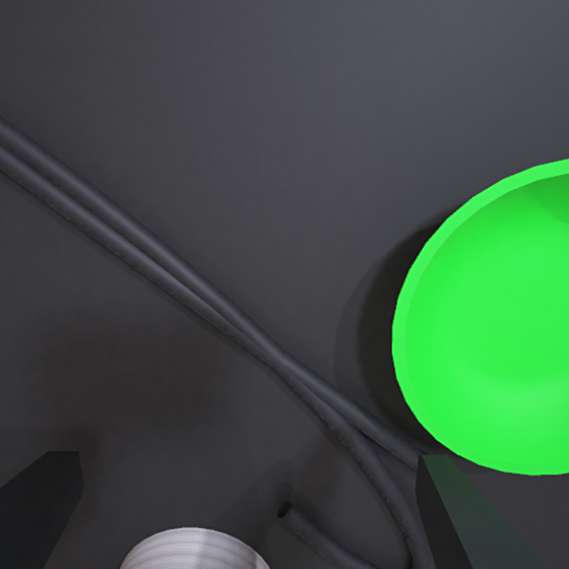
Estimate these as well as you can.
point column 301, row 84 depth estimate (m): 0.114
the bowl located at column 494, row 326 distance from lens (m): 0.126
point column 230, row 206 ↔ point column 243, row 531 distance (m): 0.109
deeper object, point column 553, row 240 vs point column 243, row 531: point column 243, row 531
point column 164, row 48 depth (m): 0.112
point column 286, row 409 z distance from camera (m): 0.140
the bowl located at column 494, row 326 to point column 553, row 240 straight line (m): 0.027
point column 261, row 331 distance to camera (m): 0.128
